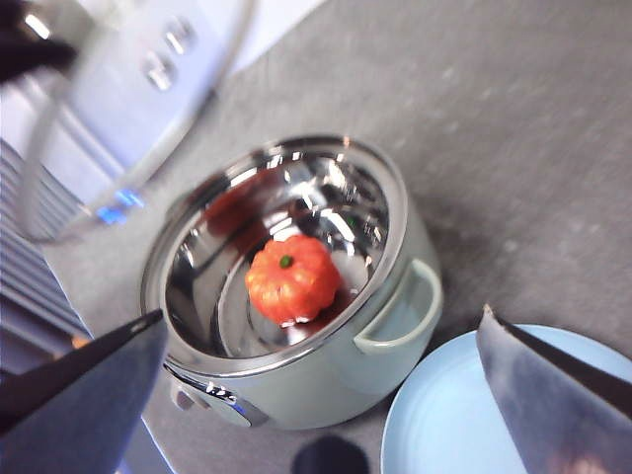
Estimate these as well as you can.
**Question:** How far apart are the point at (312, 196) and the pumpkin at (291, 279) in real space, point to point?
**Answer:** About 112 millimeters apart.

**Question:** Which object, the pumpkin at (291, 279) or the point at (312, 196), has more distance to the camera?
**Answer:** I think the point at (312, 196).

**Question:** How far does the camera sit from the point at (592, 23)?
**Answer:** 561 millimeters from the camera.

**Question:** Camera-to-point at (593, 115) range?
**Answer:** Approximately 473 millimeters.

